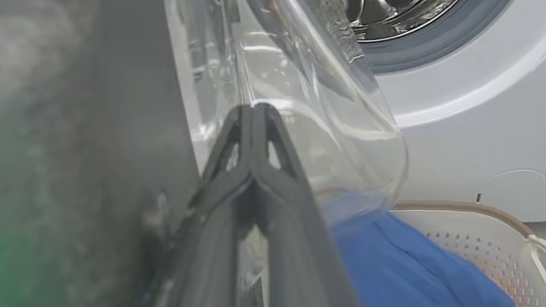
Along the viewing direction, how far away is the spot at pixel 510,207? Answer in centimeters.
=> 66.4 centimeters
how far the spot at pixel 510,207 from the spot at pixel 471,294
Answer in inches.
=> 8.5 inches
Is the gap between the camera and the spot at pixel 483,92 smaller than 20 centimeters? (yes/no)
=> no
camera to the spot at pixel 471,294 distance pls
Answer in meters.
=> 0.517 meters
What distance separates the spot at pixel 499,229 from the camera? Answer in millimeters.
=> 555 millimeters
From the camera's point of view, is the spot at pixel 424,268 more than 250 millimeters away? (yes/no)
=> yes
